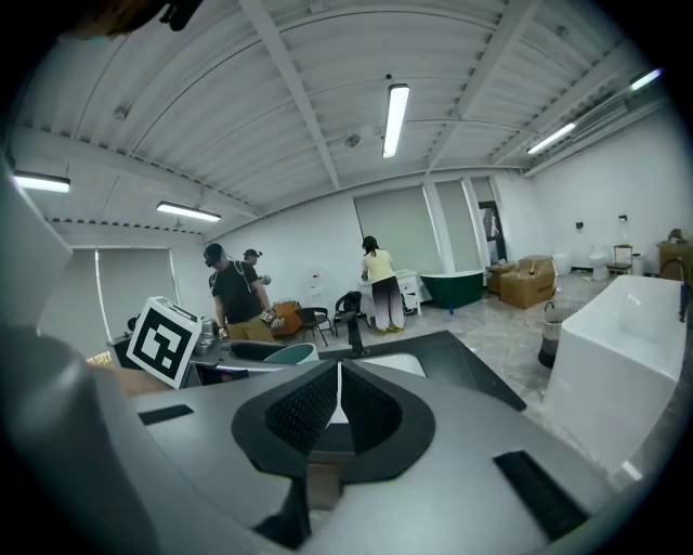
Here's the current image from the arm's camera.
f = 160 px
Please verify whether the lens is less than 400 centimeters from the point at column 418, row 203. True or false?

True.

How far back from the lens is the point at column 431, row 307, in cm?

289.8

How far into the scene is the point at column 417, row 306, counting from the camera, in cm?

271.2

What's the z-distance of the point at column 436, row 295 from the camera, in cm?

266.6

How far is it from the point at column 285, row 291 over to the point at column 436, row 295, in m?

3.000

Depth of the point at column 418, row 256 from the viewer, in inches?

125.9

